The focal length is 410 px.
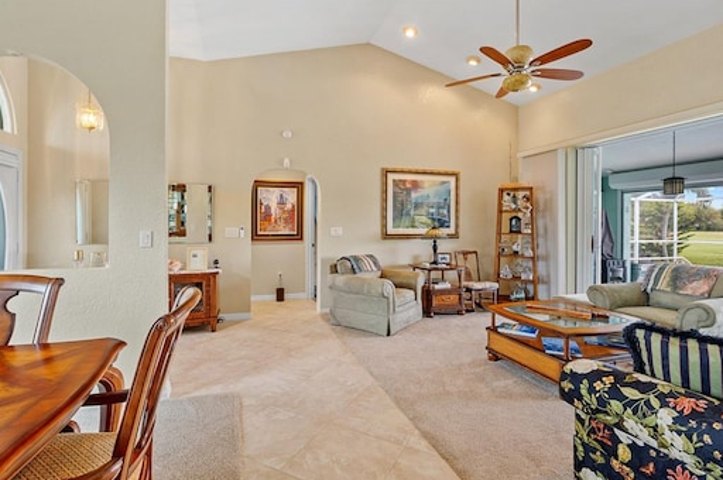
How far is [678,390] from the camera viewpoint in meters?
1.63

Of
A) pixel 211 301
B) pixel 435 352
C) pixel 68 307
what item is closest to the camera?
pixel 68 307

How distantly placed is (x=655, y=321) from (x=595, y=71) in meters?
2.99

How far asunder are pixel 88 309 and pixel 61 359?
151cm

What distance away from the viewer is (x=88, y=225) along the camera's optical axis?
4.59m

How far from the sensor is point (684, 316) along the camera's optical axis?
3.47m

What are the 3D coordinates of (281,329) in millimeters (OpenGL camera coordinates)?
(-965, -1070, -4954)

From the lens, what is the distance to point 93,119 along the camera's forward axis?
415 centimetres

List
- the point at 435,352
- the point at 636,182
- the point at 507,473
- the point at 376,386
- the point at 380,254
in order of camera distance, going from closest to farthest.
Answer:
the point at 507,473
the point at 376,386
the point at 435,352
the point at 380,254
the point at 636,182

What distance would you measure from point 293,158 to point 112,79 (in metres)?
2.86

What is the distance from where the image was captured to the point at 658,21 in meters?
3.90

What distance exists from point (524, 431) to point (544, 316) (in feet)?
4.07

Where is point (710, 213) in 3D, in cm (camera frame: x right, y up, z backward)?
(673, 52, -810)

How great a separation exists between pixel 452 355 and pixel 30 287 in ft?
10.9

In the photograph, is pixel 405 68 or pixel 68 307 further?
pixel 405 68

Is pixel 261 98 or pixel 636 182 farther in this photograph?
pixel 636 182

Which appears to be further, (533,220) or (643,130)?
(533,220)

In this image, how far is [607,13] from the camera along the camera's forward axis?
397 cm

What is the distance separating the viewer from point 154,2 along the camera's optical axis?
2831mm

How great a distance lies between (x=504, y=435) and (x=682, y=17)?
402 centimetres

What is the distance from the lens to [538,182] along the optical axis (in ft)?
20.2

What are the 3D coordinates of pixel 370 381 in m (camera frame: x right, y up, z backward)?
(0.07, -1.13, -3.35)

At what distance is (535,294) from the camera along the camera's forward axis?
600 cm
